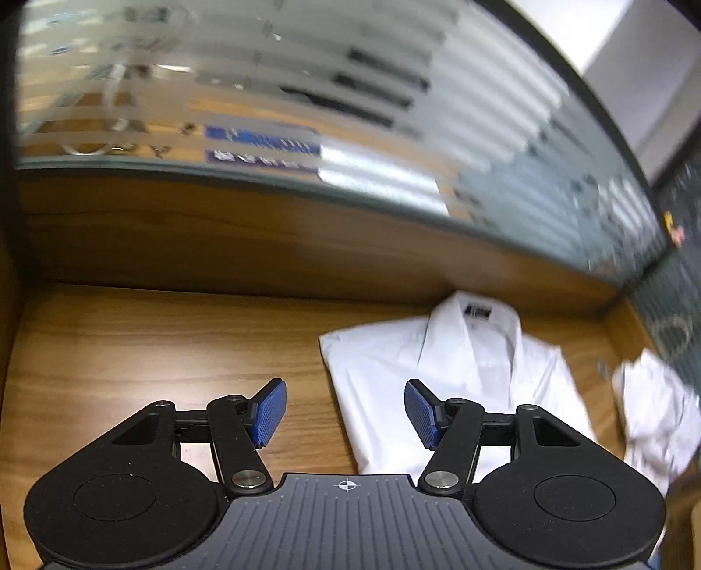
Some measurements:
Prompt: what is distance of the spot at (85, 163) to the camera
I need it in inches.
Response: The spot at (85, 163) sits about 7.4 inches away.

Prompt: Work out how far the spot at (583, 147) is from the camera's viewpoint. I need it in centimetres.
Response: It's about 30.9 centimetres away.

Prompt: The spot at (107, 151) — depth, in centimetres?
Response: I'd say 19.8 centimetres.

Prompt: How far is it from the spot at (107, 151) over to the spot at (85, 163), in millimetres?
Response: Looks like 22 millimetres.

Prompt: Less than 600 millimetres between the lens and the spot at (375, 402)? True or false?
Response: True

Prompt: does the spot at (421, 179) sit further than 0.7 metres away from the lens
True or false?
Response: False

